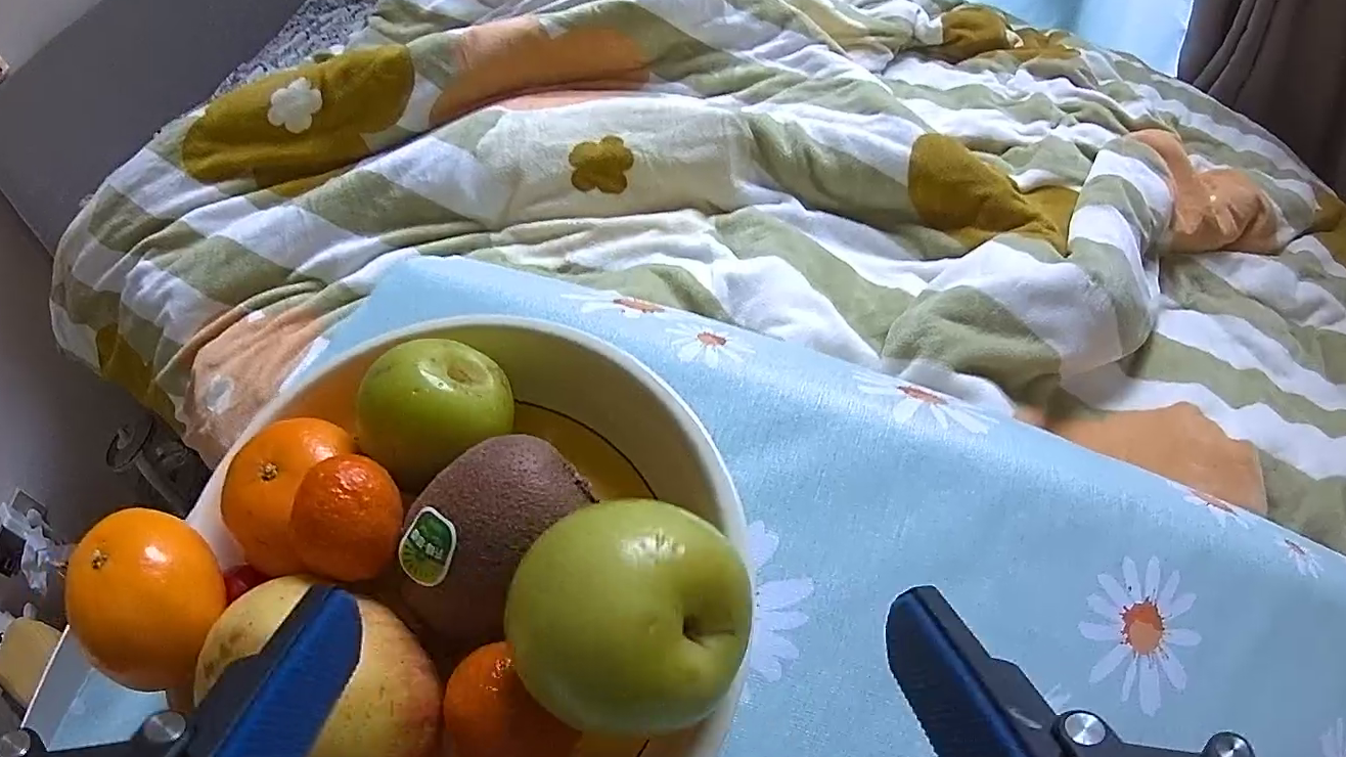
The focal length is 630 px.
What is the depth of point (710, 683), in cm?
12.3
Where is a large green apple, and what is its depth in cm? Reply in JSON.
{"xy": [630, 615], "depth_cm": 12.1}
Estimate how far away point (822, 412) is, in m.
0.22
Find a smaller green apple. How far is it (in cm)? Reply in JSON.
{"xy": [436, 400], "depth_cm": 18.3}
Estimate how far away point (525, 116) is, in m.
0.62
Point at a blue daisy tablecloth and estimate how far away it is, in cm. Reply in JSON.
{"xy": [1078, 536], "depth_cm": 17.0}
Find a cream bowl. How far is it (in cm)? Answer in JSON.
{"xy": [710, 454], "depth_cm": 17.3}
